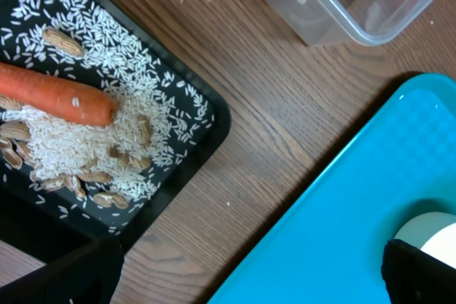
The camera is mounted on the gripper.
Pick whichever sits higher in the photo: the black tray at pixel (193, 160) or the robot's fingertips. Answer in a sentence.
The black tray at pixel (193, 160) is higher in the photo.
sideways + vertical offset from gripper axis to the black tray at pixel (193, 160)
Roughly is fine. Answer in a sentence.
The sideways and vertical offset from the gripper's axis to the black tray at pixel (193, 160) is 5 centimetres left and 4 centimetres down.
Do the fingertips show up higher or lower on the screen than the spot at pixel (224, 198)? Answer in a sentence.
The fingertips are lower in the frame.
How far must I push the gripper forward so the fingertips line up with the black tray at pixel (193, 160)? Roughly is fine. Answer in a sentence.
In the gripper's forward direction, the gap from the tips to the black tray at pixel (193, 160) measures 15 centimetres.
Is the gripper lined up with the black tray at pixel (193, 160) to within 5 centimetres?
no
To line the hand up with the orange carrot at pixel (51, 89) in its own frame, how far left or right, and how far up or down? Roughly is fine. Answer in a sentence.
To line the gripper up with the orange carrot at pixel (51, 89) in its own frame, it should move 15 centimetres left and 3 centimetres up.
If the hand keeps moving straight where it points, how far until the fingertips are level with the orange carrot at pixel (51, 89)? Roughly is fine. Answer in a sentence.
In the pointing direction, the distance still to close between the jaws and the orange carrot at pixel (51, 89) is 13 centimetres.
